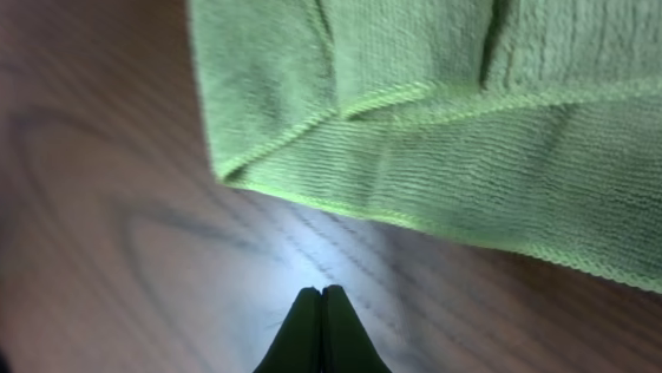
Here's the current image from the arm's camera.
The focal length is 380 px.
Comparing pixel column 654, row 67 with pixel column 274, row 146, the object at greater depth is pixel column 274, row 146.
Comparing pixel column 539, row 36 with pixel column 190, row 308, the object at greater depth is pixel column 190, row 308.
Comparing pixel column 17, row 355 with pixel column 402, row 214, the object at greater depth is pixel column 17, row 355.
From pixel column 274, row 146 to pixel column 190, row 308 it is ten centimetres.
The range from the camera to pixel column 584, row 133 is twelve centimetres.
